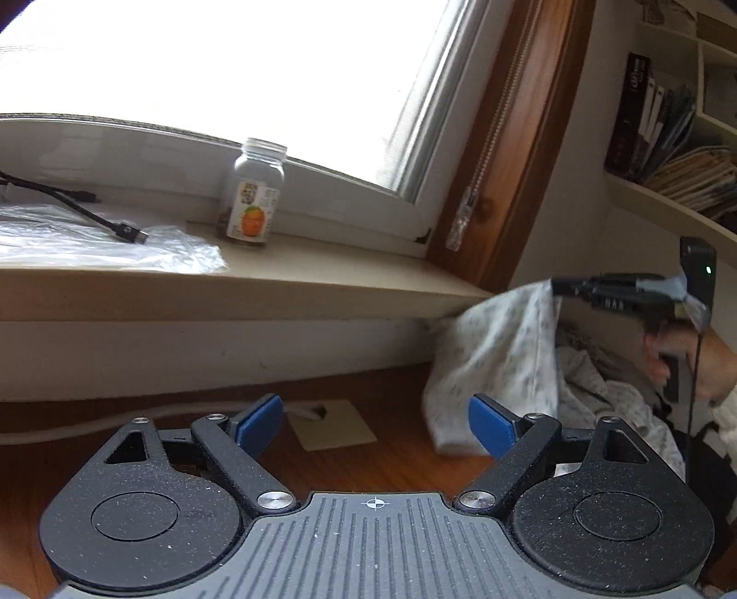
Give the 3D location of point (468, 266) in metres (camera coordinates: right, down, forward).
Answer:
(0.132, -0.063, 0.470)

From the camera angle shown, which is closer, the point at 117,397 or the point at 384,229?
the point at 117,397

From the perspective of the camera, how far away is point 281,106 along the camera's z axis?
0.306 m

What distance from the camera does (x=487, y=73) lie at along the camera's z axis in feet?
1.368

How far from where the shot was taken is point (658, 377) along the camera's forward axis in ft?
0.838

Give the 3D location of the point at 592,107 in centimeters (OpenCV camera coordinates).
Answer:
(44.3, -41.3, 50.3)

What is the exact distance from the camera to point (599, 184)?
67.3 centimetres

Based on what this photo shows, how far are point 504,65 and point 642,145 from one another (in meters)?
0.482

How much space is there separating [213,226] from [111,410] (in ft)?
0.586

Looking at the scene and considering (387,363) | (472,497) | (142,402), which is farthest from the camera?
(387,363)

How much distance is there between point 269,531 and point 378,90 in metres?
0.451

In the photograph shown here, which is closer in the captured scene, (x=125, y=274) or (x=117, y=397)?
(x=125, y=274)

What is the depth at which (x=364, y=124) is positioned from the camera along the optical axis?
0.384 metres

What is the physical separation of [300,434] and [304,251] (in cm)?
16.0

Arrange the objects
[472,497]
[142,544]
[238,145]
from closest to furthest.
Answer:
[142,544], [472,497], [238,145]

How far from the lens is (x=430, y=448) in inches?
11.29

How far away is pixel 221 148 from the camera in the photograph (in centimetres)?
25.9

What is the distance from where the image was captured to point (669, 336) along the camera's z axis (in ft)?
0.758

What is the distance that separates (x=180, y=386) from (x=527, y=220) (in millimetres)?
465

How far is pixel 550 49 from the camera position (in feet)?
1.157

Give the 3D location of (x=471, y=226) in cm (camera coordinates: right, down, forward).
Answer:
(13.7, -12.0, 46.5)

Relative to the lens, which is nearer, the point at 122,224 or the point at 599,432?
the point at 599,432

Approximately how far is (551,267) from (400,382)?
0.461 metres
